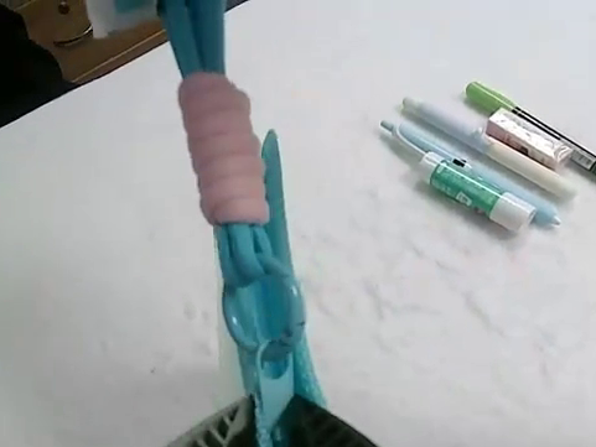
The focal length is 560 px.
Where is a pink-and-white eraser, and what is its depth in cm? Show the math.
Position in the image: (527, 139)
Edge pixels: (490, 118), (564, 160)
Apparent size = √((564 − 490)² + (160 − 118)²) = 85 px
Actual size ≈ 4.8 cm
Depth = focal length × actual size ÷ apparent size = 560 × 4.8 ÷ 85 = 31.6 cm
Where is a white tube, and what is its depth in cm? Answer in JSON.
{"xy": [467, 186], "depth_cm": 31.8}
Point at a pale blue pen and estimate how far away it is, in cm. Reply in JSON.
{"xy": [440, 124], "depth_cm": 33.5}
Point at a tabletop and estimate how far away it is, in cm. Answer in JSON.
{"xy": [490, 359], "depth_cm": 29.2}
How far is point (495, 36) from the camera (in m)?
0.348
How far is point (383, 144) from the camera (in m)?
0.338
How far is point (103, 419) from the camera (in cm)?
31.1
